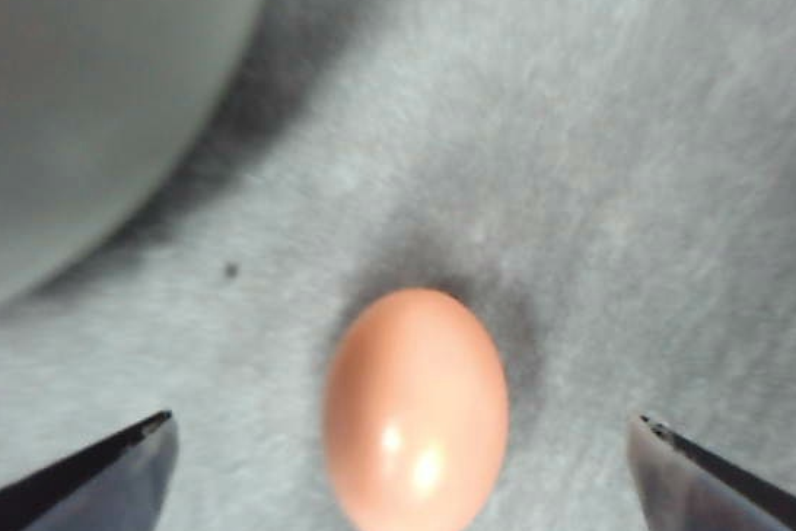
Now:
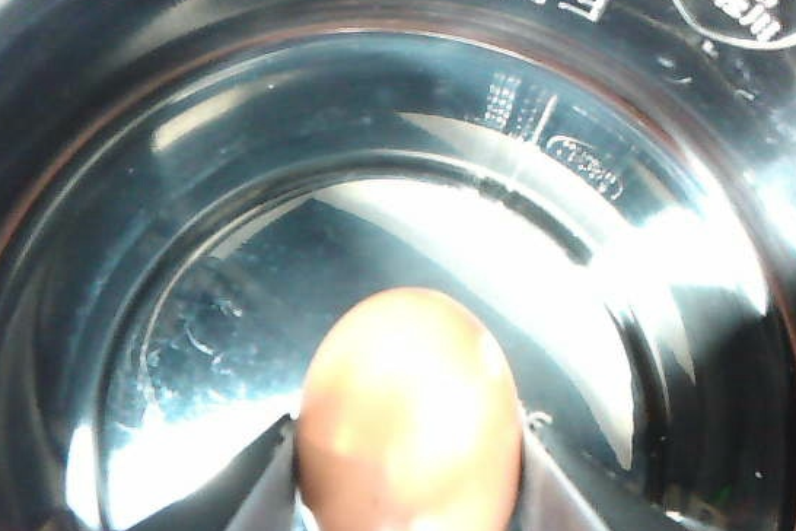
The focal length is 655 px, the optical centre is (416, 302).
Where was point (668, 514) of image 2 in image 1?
on the gripper
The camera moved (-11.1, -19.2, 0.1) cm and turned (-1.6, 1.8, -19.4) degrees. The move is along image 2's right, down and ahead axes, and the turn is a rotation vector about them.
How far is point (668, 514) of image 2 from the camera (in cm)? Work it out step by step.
Match in image 1: it moves with the camera, so can't triangulate
Depth ≈ 9.3 cm
